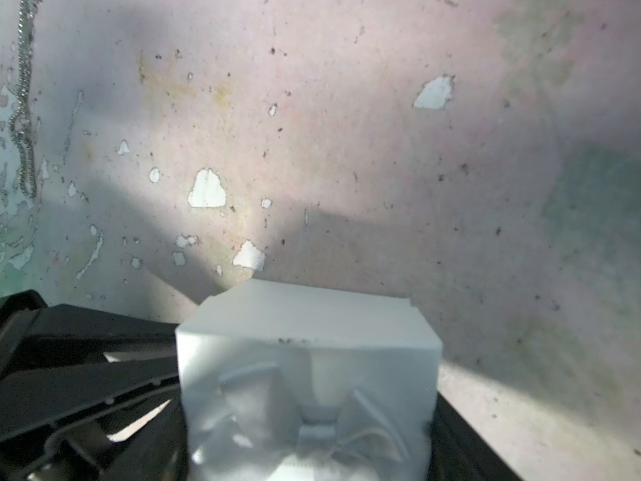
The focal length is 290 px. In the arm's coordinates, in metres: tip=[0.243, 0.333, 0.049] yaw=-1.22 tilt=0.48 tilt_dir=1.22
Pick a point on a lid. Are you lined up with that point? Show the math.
Lid: pixel (309, 389)
Spot straight below the gripper: (299, 397)
Gap right in the picture ≈ 0.009 m
Gap up in the picture ≈ 0.017 m
Picture right, in the arm's axes = (cos(yaw), sin(yaw)) = (cos(-1.22), sin(-1.22)) = (0.344, -0.939)
Picture up, in the arm's axes = (-sin(yaw), cos(yaw)) = (0.939, 0.344)
Move = gap right × picture right + gap up × picture up = 0.009 × (0.344, -0.939) + 0.017 × (0.939, 0.344) = (0.019, -0.003) m
Goal = tip + move = (0.243, 0.333) + (0.019, -0.003) = (0.262, 0.330) m
Length of the move = √(0.019² + (-0.003)²) = 0.019 m
Lined up (within 0.02 m)? 0.019 < 0.02, so yes
